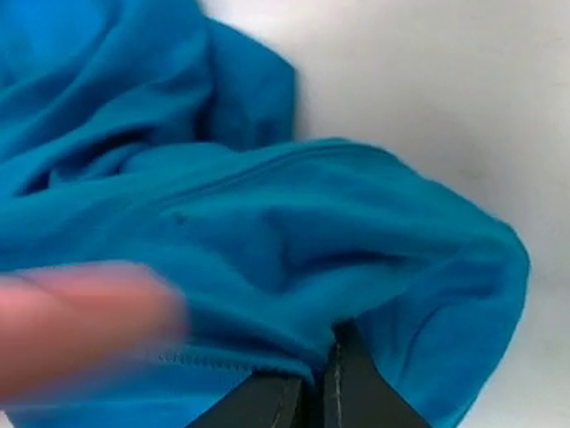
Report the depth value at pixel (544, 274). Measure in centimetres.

22.4 centimetres

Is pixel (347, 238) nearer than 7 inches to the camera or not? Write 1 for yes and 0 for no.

1

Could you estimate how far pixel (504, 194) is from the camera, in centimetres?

23.1 centimetres

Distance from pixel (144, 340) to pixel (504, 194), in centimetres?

14.5 centimetres

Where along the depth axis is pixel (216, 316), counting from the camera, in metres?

0.138 metres

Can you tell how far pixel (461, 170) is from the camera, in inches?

9.4 inches

